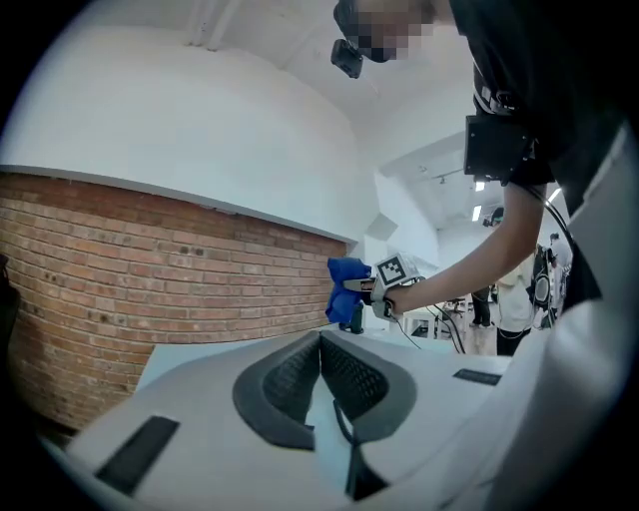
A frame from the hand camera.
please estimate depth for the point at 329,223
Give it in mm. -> The picture puts the point at 329,223 at a depth of 1016 mm.
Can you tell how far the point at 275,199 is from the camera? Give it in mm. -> Along the camera's viewing axis, the point at 275,199 is 763 mm out.
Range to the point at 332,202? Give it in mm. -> Measured from the camera, the point at 332,202 is 1064 mm away.
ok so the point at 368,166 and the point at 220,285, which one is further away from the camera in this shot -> Comparing the point at 368,166 with the point at 220,285, the object at greater depth is the point at 368,166.
